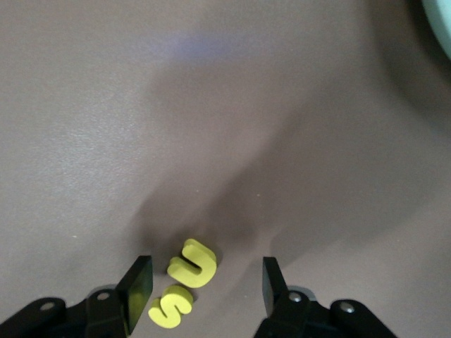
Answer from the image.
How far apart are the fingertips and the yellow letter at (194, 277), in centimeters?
It's 1.2 centimeters.

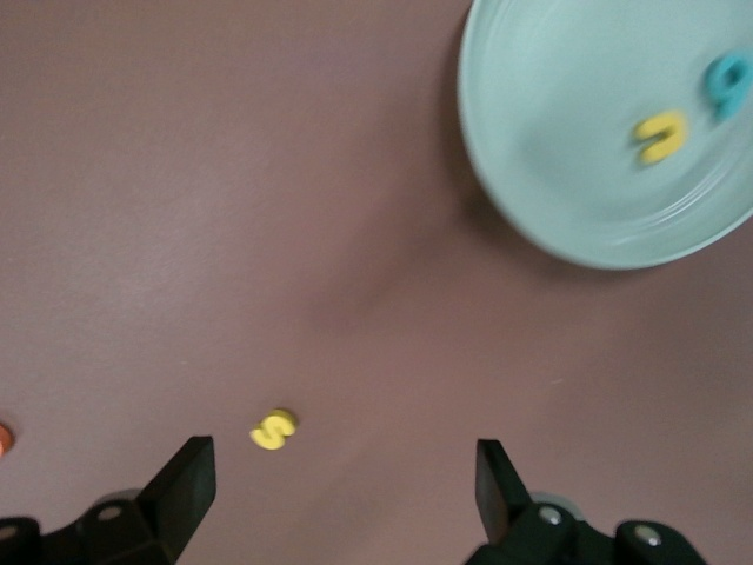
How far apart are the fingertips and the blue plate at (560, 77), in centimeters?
It's 22.2 centimeters.

